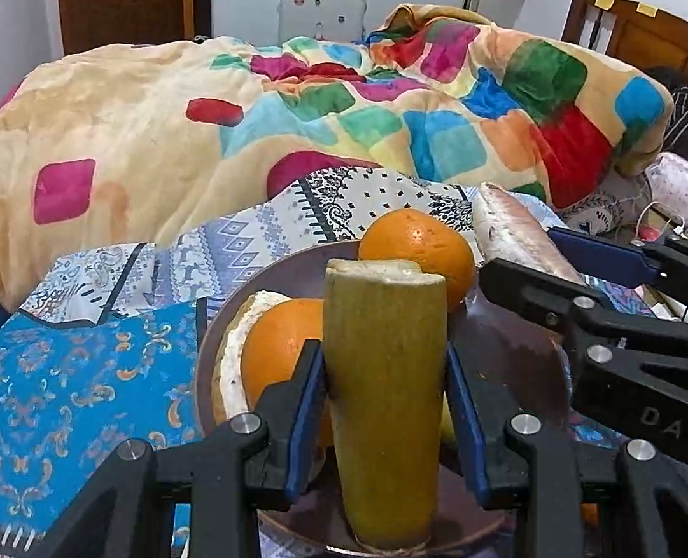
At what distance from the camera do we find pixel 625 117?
444 mm

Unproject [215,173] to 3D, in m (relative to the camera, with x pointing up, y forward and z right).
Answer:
(0.108, 0.388, -0.138)

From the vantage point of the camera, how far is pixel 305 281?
24.2cm

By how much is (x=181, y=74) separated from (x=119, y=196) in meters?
0.345

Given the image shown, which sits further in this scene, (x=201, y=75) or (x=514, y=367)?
(x=201, y=75)

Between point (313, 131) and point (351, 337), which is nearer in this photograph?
point (351, 337)

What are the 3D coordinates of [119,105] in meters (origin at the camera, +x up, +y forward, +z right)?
(0.255, 0.485, -0.353)

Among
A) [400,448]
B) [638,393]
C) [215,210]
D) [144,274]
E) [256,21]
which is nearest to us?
[638,393]

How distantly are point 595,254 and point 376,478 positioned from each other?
0.131 metres

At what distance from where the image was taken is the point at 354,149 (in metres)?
0.454

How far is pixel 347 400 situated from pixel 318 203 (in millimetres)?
266

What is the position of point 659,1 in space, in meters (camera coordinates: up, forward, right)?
(0.946, 0.743, 1.057)

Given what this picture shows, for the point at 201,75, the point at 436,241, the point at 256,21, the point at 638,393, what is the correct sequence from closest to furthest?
1. the point at 638,393
2. the point at 436,241
3. the point at 201,75
4. the point at 256,21

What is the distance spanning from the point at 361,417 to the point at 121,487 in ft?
0.222

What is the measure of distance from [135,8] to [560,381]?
2586 mm

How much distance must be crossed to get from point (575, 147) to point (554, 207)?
105mm

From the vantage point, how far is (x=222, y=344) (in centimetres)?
18.5

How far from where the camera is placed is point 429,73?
0.751 m

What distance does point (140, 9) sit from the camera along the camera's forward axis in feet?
5.470

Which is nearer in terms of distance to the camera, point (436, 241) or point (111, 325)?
point (436, 241)

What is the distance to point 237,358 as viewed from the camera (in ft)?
0.578

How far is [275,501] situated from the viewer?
0.066 m

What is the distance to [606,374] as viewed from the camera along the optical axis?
7.7cm
